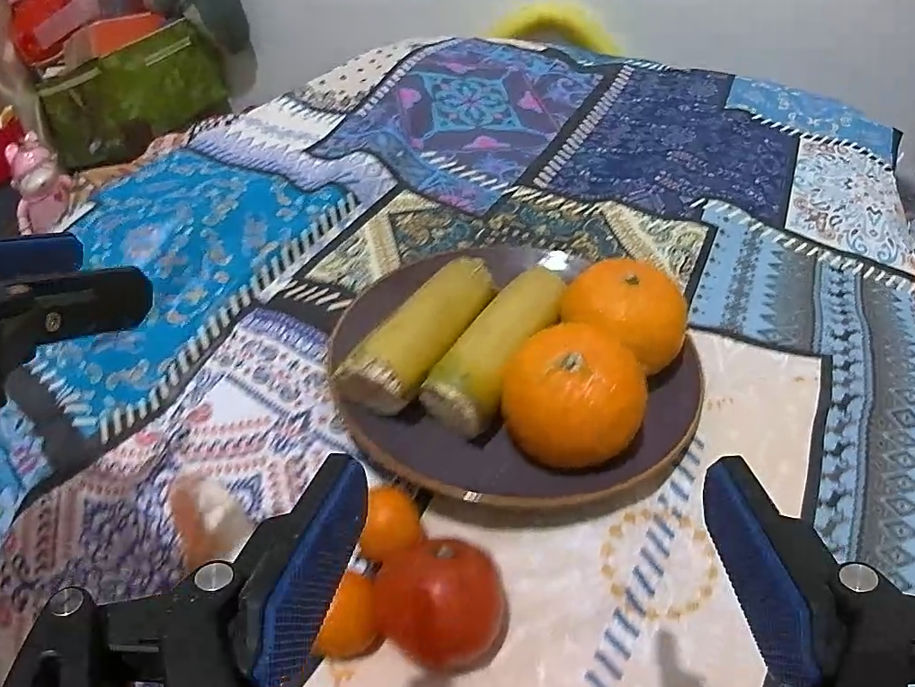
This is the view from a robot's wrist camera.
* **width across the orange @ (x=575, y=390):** 0.061 m
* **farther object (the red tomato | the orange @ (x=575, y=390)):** The orange
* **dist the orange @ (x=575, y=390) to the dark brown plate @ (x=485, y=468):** 0.055 m
